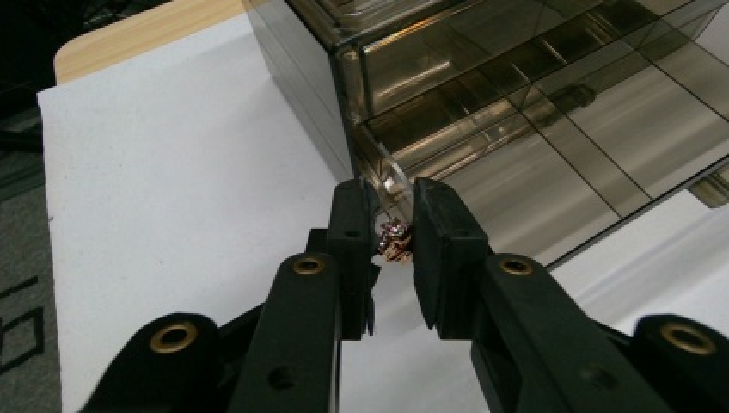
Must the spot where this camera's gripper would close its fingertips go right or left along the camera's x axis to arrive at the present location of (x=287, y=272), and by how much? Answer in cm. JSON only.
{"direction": "left", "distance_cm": 2.4}

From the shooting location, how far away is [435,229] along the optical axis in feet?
0.271

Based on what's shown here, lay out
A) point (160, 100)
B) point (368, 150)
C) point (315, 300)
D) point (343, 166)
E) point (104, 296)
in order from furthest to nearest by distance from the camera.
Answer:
1. point (160, 100)
2. point (104, 296)
3. point (343, 166)
4. point (368, 150)
5. point (315, 300)

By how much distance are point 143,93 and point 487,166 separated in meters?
0.234

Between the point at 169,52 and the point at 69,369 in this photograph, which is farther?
the point at 169,52

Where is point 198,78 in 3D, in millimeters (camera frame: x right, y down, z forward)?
(-116, -90, 260)

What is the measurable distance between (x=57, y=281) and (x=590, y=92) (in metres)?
0.314

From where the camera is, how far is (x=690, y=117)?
20.5cm

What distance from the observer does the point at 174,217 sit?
0.674 ft

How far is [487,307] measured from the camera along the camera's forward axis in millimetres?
74

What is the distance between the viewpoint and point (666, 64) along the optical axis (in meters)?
0.224

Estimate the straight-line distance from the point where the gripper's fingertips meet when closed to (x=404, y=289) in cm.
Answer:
6.9

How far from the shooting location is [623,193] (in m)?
0.187

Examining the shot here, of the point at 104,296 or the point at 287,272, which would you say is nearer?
the point at 287,272

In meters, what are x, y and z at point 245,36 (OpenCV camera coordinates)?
(-0.090, -0.127, 0.278)

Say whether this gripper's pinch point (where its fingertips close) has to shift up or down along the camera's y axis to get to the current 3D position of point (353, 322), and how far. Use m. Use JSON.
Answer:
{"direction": "down", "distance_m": 0.019}

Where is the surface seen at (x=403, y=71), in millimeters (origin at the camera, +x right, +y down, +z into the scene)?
(13, -44, 122)

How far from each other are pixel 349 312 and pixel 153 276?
149 millimetres

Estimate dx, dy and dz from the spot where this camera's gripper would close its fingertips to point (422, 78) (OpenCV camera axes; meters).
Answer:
(0.010, -0.052, 0.016)

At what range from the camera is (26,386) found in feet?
2.328

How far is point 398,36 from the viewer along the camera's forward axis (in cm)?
11.0

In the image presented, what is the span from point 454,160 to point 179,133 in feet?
0.561

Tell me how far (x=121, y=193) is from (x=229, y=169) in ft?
0.214

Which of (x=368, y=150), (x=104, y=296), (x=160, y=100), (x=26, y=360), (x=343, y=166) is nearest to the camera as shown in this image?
(x=368, y=150)

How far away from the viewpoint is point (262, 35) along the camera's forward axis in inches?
7.81

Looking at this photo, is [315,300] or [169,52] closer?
[315,300]

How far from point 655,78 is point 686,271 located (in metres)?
0.122
